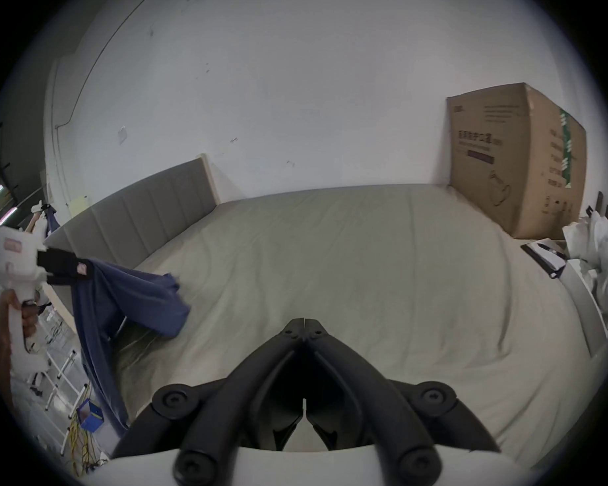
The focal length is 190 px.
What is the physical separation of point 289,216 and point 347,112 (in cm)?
63.5

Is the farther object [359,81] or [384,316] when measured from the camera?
[359,81]

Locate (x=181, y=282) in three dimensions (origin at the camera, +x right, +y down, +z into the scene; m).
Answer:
(-0.360, 0.115, 0.470)

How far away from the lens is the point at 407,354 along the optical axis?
21.6 centimetres

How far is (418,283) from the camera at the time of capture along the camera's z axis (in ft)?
1.067

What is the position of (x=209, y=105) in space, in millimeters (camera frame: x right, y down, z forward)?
(-607, -891, 894)

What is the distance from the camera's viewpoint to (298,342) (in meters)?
0.084

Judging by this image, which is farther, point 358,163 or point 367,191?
point 358,163

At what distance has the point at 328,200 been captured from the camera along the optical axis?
81.8 cm

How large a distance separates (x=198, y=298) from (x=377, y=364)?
40.8 cm

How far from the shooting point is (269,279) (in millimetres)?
426

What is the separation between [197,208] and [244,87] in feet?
2.595

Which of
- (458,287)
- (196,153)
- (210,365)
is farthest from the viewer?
(196,153)

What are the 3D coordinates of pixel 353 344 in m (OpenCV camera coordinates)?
(0.076, 0.155, 0.254)

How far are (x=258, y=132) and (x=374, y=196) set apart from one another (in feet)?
2.445

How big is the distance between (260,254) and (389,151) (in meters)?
0.836

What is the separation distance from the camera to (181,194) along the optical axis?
35.90 inches

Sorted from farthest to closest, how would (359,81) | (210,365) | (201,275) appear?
1. (359,81)
2. (201,275)
3. (210,365)

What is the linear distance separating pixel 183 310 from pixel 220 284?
113 mm

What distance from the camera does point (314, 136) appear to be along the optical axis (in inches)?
35.73

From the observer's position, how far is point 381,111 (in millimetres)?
752

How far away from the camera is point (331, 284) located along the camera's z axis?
0.377 meters

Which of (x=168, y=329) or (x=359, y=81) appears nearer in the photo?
(x=168, y=329)
